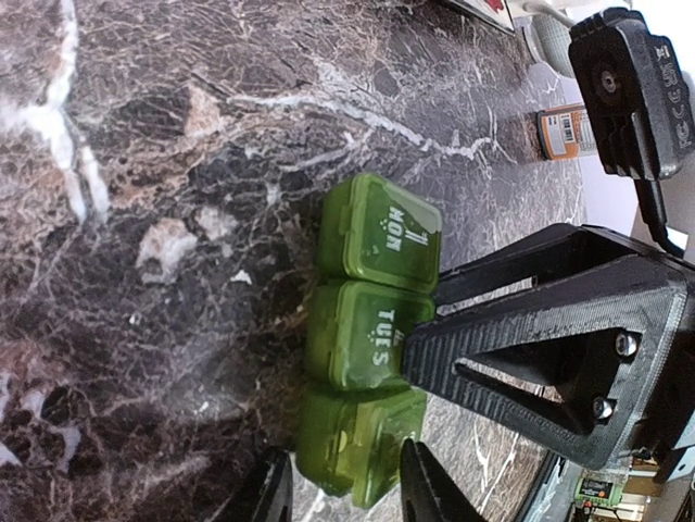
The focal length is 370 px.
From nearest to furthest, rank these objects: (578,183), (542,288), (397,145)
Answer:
(542,288) < (397,145) < (578,183)

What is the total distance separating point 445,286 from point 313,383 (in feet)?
0.195

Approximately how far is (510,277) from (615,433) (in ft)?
0.220

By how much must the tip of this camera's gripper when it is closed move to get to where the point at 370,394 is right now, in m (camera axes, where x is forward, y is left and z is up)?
(0.004, -0.006, 0.019)

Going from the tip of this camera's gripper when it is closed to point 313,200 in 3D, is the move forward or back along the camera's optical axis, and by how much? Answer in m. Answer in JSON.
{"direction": "forward", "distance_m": 0.022}

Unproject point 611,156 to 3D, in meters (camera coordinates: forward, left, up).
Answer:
(0.097, -0.091, 0.035)

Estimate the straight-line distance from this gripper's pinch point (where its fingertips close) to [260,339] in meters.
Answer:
0.041

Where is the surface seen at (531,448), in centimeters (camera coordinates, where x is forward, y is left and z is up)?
(29.1, -18.3, -17.6)

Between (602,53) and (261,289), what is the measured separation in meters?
0.125

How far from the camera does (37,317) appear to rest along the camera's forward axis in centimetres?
6.0

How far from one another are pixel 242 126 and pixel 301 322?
59mm

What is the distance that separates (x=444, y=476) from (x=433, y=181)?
0.418 ft

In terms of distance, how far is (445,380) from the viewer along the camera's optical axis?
0.308 feet

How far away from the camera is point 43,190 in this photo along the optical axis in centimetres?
6.1

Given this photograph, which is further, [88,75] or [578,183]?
[578,183]

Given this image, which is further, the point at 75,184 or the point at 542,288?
the point at 542,288

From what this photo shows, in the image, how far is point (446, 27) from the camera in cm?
18.8

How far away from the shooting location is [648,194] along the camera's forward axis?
9.0cm

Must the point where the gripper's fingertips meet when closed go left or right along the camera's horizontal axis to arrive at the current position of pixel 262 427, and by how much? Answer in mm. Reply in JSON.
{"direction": "left", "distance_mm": 24}

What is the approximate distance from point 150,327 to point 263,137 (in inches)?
2.36

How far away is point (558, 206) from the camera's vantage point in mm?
348

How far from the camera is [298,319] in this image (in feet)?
0.357

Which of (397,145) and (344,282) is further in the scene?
(397,145)

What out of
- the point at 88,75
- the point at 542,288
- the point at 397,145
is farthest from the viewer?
the point at 397,145

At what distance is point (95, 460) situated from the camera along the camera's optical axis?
0.065 m

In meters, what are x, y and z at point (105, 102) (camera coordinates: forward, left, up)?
(0.070, 0.054, 0.037)

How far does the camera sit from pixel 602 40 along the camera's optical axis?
7.8 centimetres
